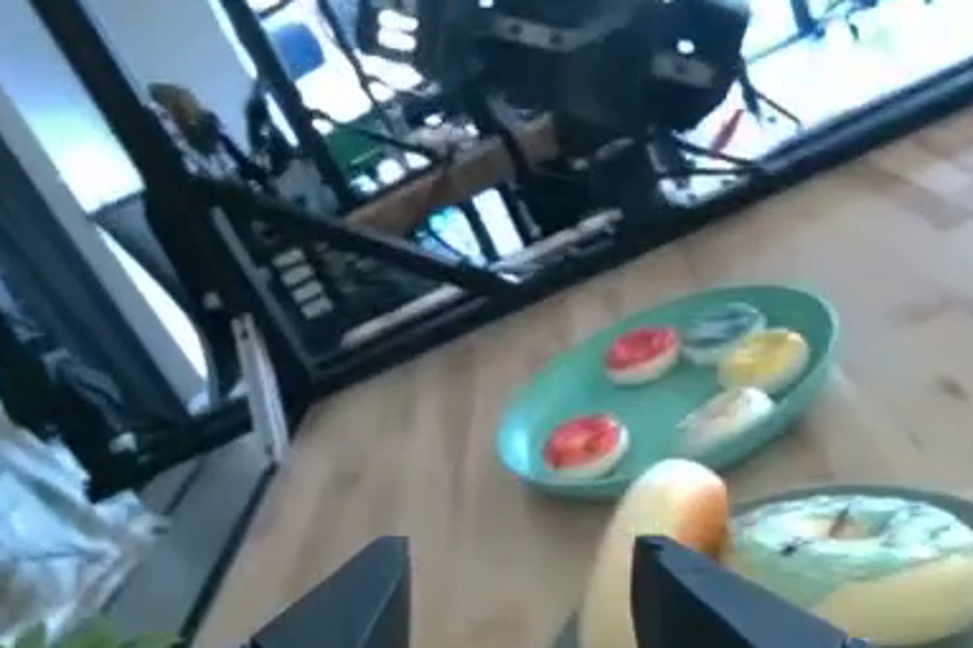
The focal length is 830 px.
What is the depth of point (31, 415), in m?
0.853
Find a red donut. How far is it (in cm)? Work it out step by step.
Pixel: (641, 357)
Edges: (605, 355), (677, 355)
Size in pixels = 677 - 605 = 72 px
True size ≈ 4.8 cm
Distance = focal length * true size / size in pixels = 830 * 4.8 / 72 = 55.3 cm
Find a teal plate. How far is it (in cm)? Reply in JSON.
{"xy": [572, 392], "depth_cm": 54.0}
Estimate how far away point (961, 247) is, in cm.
48.3
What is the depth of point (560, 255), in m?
0.761
